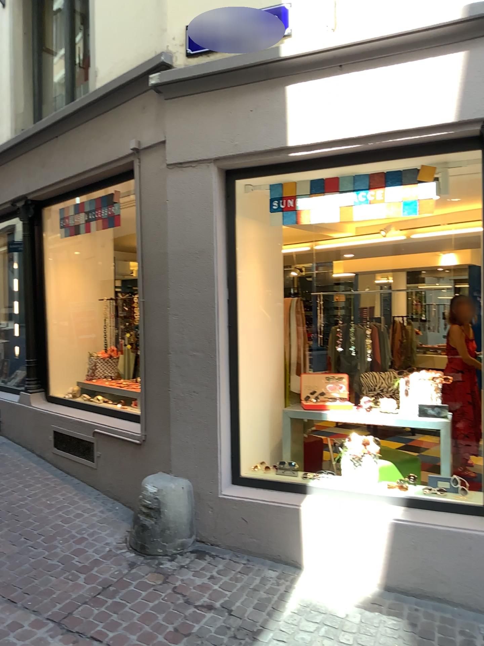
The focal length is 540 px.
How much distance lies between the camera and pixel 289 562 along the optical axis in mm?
3480

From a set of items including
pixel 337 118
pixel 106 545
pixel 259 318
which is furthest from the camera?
pixel 259 318

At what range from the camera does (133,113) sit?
13.2 ft

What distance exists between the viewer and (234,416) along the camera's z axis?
12.5 ft

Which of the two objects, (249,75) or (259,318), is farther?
(259,318)

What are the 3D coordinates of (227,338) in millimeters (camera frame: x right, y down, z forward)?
(-112, 118, 3725)

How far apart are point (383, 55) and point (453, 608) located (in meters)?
3.23

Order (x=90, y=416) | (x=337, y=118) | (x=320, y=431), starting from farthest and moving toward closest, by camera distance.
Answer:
(x=90, y=416)
(x=320, y=431)
(x=337, y=118)

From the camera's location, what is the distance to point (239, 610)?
9.82 feet

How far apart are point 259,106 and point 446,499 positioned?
8.96ft

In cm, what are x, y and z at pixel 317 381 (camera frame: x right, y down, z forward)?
(60, 48, 433)

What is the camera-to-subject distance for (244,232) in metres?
3.90

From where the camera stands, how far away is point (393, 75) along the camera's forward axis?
3154mm

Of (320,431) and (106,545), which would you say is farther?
(320,431)

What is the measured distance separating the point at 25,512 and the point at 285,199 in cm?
302

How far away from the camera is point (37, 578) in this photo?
3.24 meters

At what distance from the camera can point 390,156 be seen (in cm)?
337

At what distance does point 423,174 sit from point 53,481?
3.86 metres

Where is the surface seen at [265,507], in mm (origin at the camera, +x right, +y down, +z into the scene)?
(144, 1237, 3578)

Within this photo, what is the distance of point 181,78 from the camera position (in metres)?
3.63

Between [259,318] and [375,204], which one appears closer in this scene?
[375,204]

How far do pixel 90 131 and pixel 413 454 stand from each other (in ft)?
12.0

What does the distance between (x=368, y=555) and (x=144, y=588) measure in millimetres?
1366
